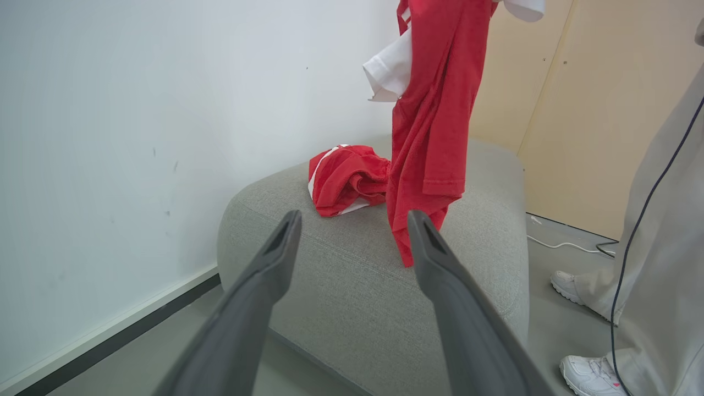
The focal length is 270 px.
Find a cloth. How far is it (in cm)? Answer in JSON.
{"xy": [348, 171], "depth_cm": 41.3}
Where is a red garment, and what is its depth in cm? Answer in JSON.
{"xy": [451, 21], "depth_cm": 23.1}
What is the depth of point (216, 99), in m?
0.536
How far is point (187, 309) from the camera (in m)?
0.611
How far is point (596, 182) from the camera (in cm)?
134.3
